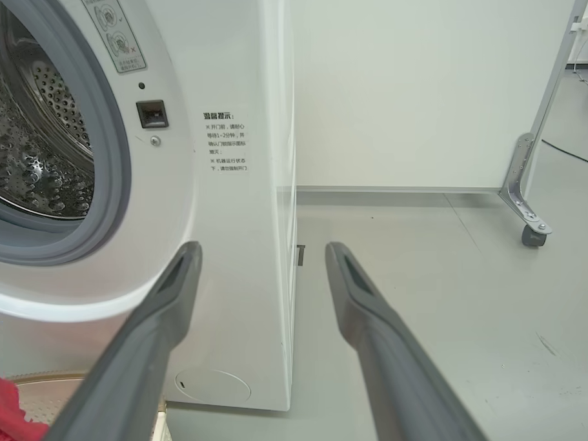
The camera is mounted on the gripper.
**Quick one: the surface at (124,294) nearer the lens than the surface at (516,146)? (Y/N)**
Y

**which is deeper the surface at (324,336) or the surface at (89,84)
Tell me briefly.**
The surface at (324,336) is more distant.

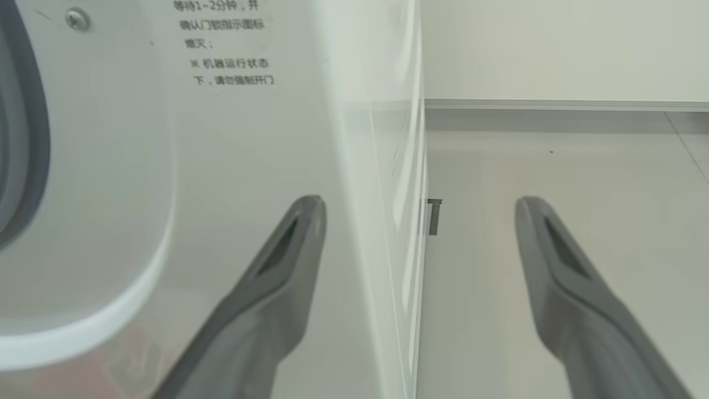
**Quick one: the surface at (620,330) nearer the lens than the surface at (299,129)? (Y/N)**
Y

**which is deeper the surface at (136,136) or the surface at (42,265)
Tell me briefly.**
The surface at (42,265) is more distant.

